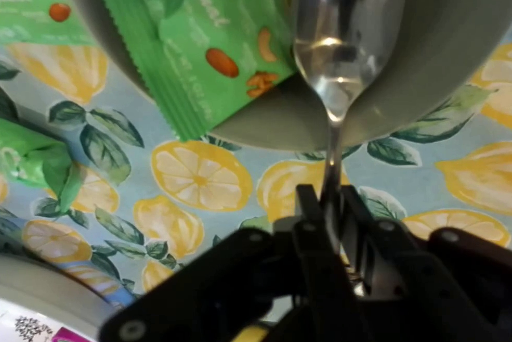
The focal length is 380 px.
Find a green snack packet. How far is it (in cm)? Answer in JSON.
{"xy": [33, 161], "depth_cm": 26.4}
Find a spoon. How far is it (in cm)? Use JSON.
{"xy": [350, 4], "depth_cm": 13.2}
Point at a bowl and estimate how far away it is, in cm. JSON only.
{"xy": [463, 7], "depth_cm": 12.7}
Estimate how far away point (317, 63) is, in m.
0.145
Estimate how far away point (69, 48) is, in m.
0.232
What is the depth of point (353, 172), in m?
0.255
